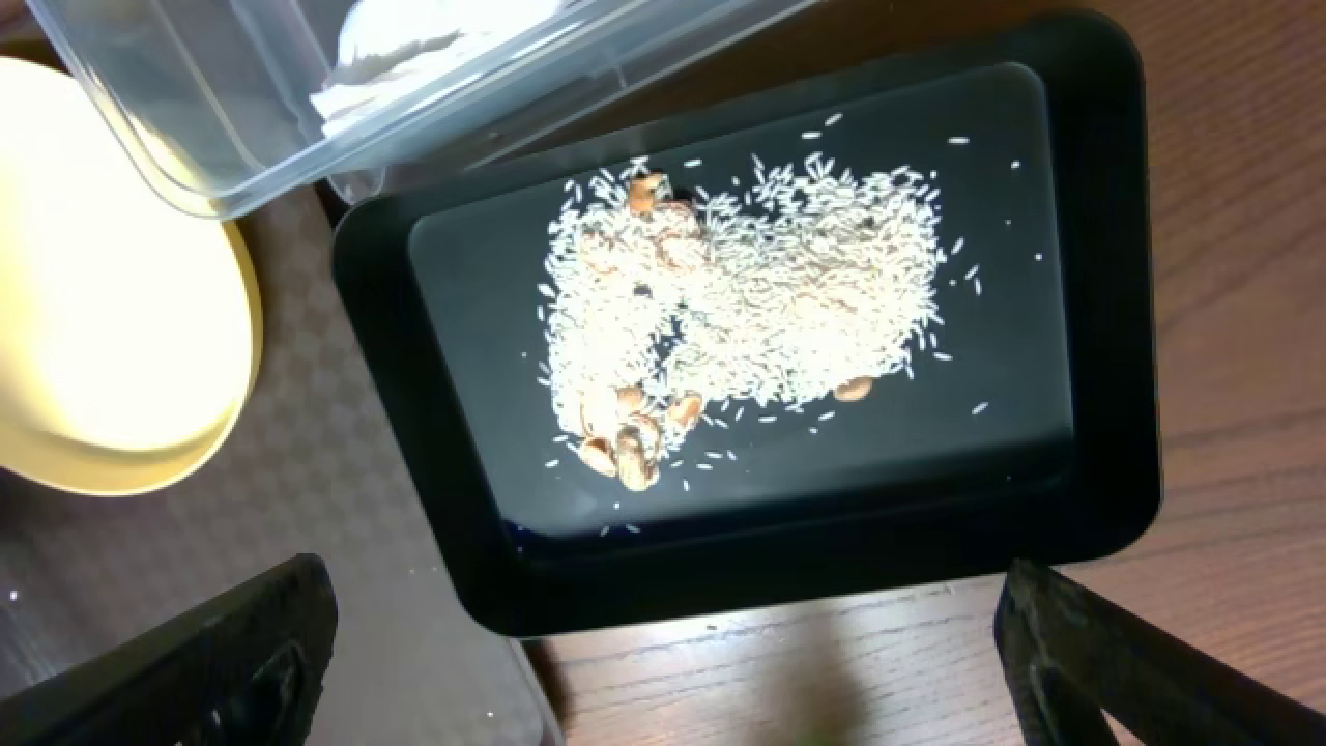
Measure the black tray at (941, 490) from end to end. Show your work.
Actual size ≈ 27.5 cm
Opposite edges: (404, 456), (1147, 268)
Size in pixels = sqrt((1147 - 404)^2 + (456 - 268)^2) = 766 px
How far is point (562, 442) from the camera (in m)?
0.30
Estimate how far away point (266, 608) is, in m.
0.08
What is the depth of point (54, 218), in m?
0.29
